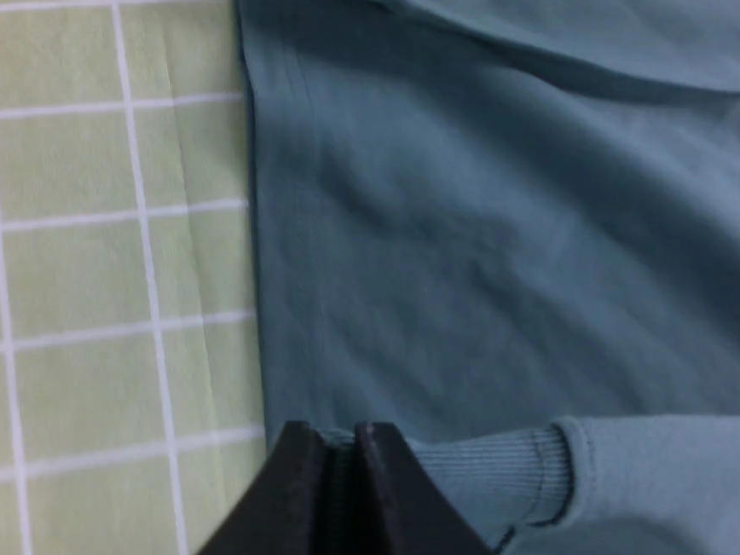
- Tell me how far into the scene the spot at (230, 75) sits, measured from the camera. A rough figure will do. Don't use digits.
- twenty-eight centimetres
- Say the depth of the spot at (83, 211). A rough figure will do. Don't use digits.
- twenty-six centimetres
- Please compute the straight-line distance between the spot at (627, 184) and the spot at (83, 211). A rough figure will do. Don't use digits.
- nineteen centimetres
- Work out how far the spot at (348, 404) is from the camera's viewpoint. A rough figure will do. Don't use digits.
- twenty-six centimetres
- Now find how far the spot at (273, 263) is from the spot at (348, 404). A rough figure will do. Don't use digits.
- six centimetres
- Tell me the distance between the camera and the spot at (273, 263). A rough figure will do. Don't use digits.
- twenty-seven centimetres
